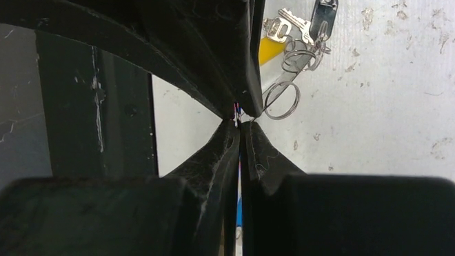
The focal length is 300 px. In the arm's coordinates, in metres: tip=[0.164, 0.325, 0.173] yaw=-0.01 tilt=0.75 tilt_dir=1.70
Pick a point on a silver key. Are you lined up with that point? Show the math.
Silver key: pixel (302, 24)
Spot straight below the gripper: (263, 86)
Offset right in the image ~ 0.039 m
Offset up in the image ~ 0.062 m
Image right, in the arm's axes = (cos(yaw), sin(yaw)) = (cos(-0.01), sin(-0.01)) = (1.000, -0.010)
Image up, in the arm's axes = (-sin(yaw), cos(yaw)) = (0.010, 1.000)
Move = offset right * image right + offset up * image up = 0.039 * (1.000, -0.010) + 0.062 * (0.010, 1.000) = (0.040, 0.062) m
Target = tip + move = (0.164, 0.325) + (0.040, 0.062) = (0.204, 0.387) m
Length of the move = sqrt(0.040**2 + 0.062**2) = 0.074 m
Lined up (within 0.02 m)? 0.074 >= 0.02, so no
